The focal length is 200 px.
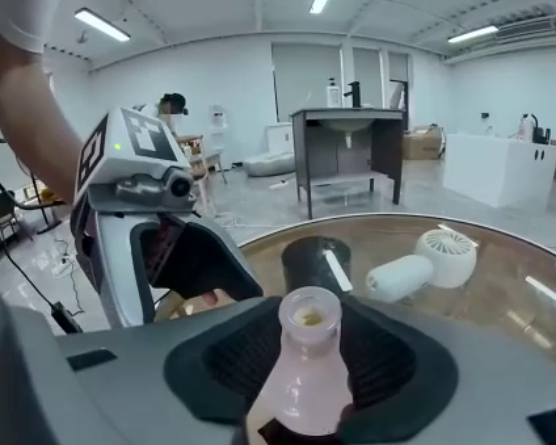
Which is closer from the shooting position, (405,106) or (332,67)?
(332,67)

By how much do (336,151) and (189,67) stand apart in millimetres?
3772

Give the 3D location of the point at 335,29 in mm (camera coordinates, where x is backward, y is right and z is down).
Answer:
(-2892, 1033, -4027)

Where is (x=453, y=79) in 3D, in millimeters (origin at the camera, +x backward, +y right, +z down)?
(-3322, 4787, -3973)

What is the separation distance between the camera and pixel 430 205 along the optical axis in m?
1.328

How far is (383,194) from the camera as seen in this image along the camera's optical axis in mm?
1684

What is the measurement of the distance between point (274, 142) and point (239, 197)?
191.8 cm

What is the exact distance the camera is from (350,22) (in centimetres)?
271.6

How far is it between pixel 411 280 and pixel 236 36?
4.906m

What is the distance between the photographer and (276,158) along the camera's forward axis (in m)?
3.031

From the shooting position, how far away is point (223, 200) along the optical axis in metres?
2.172

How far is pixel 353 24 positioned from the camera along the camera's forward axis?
2.664m

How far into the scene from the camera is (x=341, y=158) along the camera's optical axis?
1.701 meters

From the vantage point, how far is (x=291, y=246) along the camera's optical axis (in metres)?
0.359

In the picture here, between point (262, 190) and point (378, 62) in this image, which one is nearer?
point (262, 190)

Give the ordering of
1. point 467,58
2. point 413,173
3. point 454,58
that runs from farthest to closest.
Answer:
point 454,58
point 467,58
point 413,173

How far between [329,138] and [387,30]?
416.6 centimetres

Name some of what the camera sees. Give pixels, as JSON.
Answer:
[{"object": "small container", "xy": [310, 372]}]
